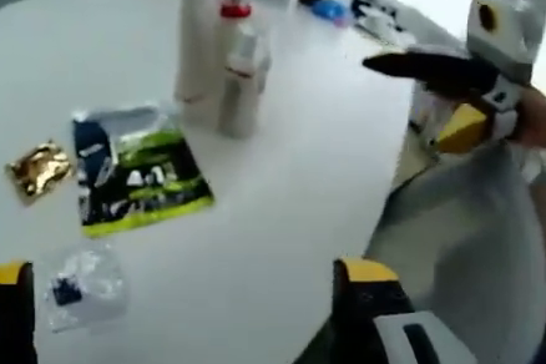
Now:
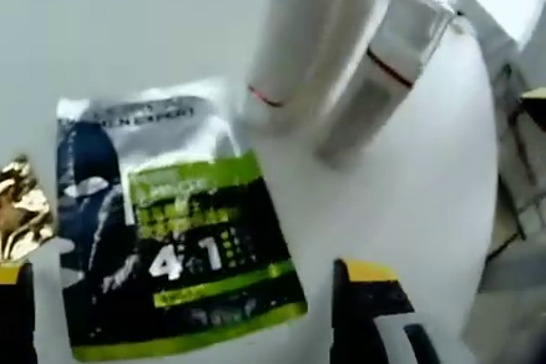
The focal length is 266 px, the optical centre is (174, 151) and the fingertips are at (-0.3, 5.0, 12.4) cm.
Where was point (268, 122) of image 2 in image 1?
[186, 112]
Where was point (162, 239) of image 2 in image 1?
[133, 169]
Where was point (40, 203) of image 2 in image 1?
[65, 160]
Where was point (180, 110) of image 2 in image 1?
[141, 112]
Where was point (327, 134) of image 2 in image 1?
[219, 116]
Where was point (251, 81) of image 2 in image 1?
[176, 90]
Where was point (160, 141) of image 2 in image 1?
[131, 127]
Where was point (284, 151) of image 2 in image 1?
[199, 129]
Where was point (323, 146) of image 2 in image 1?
[219, 123]
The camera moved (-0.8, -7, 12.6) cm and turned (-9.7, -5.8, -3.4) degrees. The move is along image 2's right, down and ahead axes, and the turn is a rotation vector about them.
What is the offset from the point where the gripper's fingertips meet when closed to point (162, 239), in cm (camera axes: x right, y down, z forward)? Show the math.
In image 1: (133, 169)
Lens distortion: small
With the camera's turn undone = (133, 169) rotated by (9.7, 5.8, 3.4) degrees = (161, 122)
Shift in y = 122 - 239 = -117 px
Pixels from centre = 122 - 151 = -29 px
Depth = (focal length * move down - pixels from centre * move ahead) / shift = (266 * (-7) - (-29) * 12.6) / (-117) = (-1862 - (-365.4)) / (-117) = -1496.6 / (-117) = 12.8 cm
Right of the camera ~ -0.6 cm
Down from the camera ~ 4.4 cm
From the fingertips = (right, down, depth) - fingertips = (-0.6, 4.4, 12.8) - (-0.3, 5.0, 12.4) = (-0.3, -0.6, 0.4) cm
Between the fingers? yes
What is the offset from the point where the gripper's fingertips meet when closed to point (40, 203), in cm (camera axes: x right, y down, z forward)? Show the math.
In image 1: (65, 160)
Lens distortion: large, but it has little effect on this depth
With the camera's turn undone = (65, 160) rotated by (9.7, 5.8, 3.4) degrees = (95, 110)
Shift in y = 110 - 203 = -93 px
Pixels from centre = 110 - 151 = -41 px
Depth = (focal length * move down - pixels from centre * move ahead) / shift = (266 * (-7) - (-41) * 12.6) / (-93) = (-1862 - (-516.6)) / (-93) = -1345.4 / (-93) = 14.5 cm
Right of the camera ~ -8.2 cm
Down from the camera ~ 3.2 cm
From the fingertips = (right, down, depth) - fingertips = (-8.2, 3.2, 14.5) - (-0.3, 5.0, 12.4) = (-7.9, -1.8, 2.1) cm
Between the fingers? no
